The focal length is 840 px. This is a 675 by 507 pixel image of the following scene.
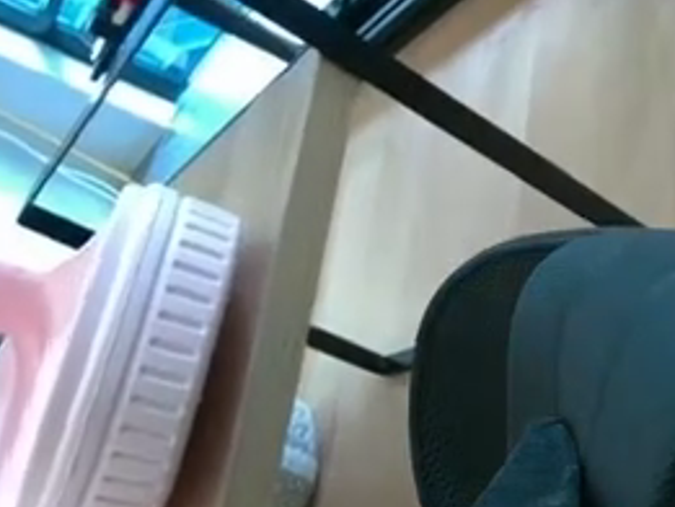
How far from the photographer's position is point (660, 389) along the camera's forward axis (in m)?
0.08

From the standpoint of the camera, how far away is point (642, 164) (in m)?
0.32

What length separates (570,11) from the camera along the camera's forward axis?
15.78 inches

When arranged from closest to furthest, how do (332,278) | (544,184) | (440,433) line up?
(440,433) → (544,184) → (332,278)

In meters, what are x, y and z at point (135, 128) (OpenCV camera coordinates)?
(-0.876, -0.555, 4.085)

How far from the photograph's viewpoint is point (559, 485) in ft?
0.26

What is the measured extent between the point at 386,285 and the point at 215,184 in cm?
23.0

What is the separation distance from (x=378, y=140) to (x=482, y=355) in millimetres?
408

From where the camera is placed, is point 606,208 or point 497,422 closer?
point 497,422

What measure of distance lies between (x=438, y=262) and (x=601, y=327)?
1.067 feet

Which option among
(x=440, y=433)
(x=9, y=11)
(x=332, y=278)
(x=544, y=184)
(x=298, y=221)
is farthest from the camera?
(x=9, y=11)

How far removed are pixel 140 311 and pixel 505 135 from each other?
118 mm

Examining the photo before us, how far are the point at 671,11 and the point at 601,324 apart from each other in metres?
0.27

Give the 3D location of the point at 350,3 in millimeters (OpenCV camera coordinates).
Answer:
(13, -182, 638)

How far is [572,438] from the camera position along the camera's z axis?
0.10 meters

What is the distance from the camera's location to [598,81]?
0.36 m

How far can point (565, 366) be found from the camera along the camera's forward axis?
0.368ft

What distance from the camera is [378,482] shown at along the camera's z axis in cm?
41.0

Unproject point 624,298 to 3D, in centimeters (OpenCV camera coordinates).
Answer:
(3.7, 0.6, 10.5)

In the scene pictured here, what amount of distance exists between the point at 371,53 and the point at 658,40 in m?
0.17

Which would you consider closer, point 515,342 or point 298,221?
point 515,342

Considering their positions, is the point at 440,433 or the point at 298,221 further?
the point at 298,221

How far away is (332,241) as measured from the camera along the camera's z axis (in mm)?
561
